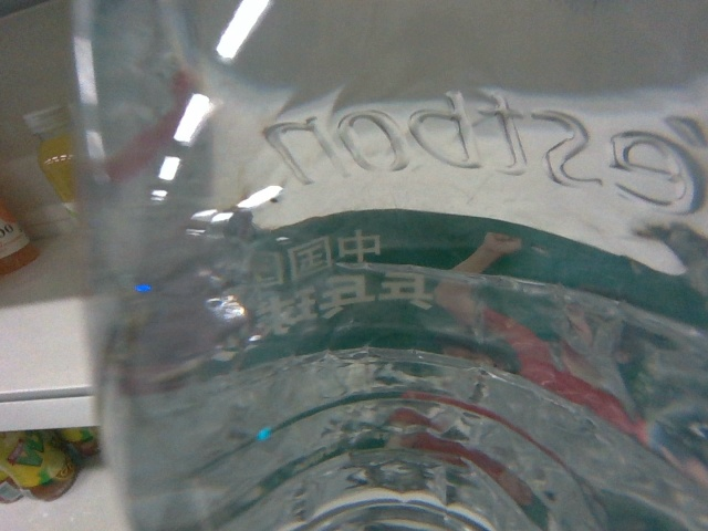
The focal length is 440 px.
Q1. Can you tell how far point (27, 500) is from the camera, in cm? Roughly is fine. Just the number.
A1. 64

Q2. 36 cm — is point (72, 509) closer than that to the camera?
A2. No

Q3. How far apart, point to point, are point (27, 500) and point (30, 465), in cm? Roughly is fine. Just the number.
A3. 10

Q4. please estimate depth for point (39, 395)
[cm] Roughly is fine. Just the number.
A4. 36

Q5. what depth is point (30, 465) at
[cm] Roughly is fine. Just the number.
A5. 59

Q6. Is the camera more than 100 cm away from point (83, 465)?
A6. No

